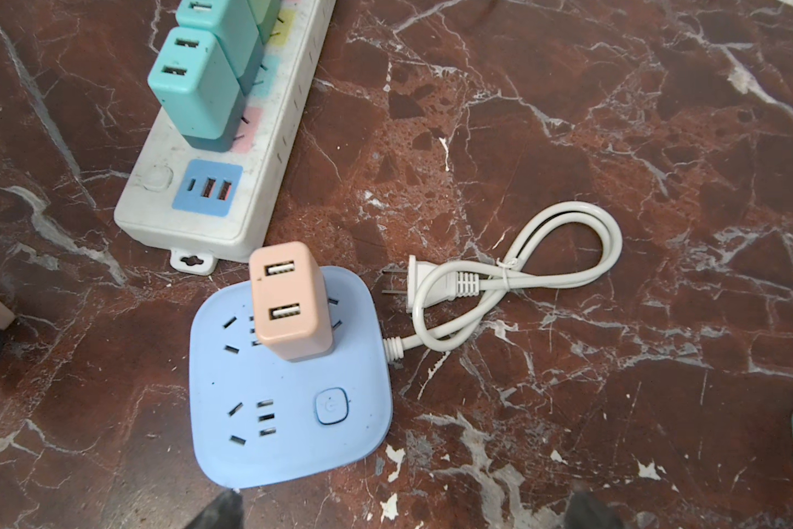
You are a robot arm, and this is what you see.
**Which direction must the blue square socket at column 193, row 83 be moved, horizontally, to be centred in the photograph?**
right

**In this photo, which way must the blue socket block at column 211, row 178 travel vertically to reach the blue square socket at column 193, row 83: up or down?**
up

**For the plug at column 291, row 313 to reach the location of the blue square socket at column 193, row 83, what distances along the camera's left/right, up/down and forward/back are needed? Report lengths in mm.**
left by 59 mm, up by 108 mm, forward by 33 mm

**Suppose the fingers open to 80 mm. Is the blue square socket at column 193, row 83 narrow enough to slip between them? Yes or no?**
yes

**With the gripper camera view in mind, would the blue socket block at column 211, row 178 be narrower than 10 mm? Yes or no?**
no

